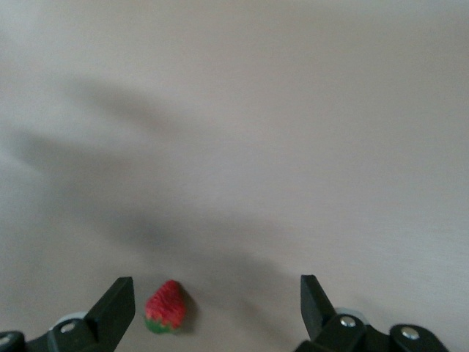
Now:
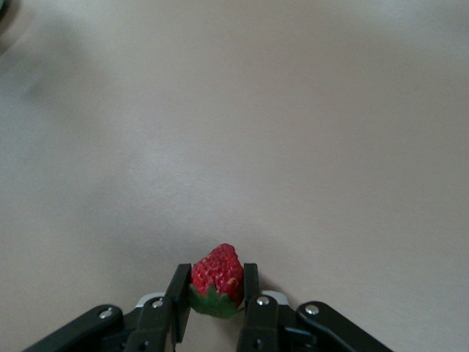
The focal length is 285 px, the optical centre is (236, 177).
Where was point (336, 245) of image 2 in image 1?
[323, 188]
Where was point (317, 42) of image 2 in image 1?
[266, 20]
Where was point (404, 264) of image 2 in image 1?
[376, 188]
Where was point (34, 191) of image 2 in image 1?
[62, 216]
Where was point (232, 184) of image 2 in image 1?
[229, 163]
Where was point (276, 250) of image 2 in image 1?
[279, 205]
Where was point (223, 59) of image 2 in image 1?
[188, 57]
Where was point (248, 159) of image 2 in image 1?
[236, 139]
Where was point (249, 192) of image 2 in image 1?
[245, 166]
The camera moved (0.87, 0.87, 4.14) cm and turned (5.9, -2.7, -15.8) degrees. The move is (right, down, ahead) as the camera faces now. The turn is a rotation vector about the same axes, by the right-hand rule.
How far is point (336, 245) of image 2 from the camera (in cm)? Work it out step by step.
In image 1: (323, 188)
Lens distortion: small
Without the rotation = (323, 188) rotated by (-5.9, 2.7, 15.8) degrees = (328, 244)
Disparity in x = 328 - 336 = -8 px, too small to triangulate
Depth ≈ 17.6 cm
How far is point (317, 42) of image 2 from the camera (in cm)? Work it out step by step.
In image 1: (266, 20)
Lens distortion: small
Without the rotation = (266, 20) rotated by (-5.9, 2.7, 15.8) degrees = (314, 70)
Disparity in y = 70 - 42 = 28 px
Pixels from centre = 70 - 177 = -107 px
Depth = (focal length × move down - pixels from centre × move ahead) / disparity = (285 × 0.87 - (-107) × 4.14) / 28 = (247.95 - (-442.98)) / 28 = 690.93 / 28 = 24.7 cm
